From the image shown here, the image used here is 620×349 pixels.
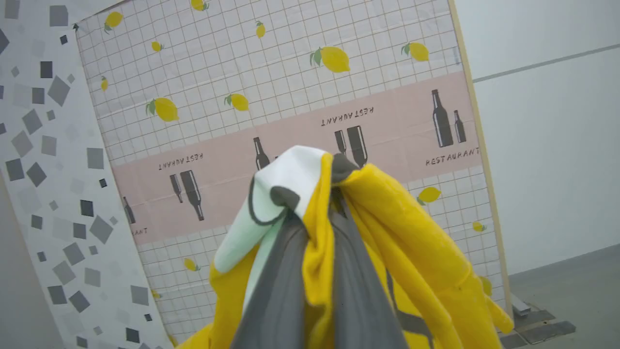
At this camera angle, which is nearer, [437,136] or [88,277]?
[437,136]

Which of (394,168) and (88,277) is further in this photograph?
(88,277)

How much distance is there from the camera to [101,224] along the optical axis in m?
0.892

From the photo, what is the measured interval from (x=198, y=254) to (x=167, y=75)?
65.3 cm

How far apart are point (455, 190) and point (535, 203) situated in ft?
1.525

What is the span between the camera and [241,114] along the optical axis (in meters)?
0.802

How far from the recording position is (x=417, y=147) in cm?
76.7

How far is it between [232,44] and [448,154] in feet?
2.621

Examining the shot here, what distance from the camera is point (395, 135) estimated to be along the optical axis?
2.549 feet

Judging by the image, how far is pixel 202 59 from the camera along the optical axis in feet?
2.619

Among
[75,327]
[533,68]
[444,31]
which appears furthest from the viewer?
[75,327]

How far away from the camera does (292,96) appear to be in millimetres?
789

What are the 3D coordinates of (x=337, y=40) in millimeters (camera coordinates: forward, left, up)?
(764, -90, 407)

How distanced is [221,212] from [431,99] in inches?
31.97

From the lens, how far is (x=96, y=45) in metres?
0.826

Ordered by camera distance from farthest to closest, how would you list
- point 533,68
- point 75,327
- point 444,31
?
point 75,327
point 533,68
point 444,31

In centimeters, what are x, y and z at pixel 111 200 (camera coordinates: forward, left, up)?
(87.6, 75.5, -13.4)

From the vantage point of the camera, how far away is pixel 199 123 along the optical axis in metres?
0.815

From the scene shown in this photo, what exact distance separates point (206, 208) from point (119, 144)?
402mm

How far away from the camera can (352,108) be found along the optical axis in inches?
30.73

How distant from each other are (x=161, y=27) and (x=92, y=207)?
72.6cm

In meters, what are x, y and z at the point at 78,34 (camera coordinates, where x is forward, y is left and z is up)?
(0.823, 0.857, 0.486)
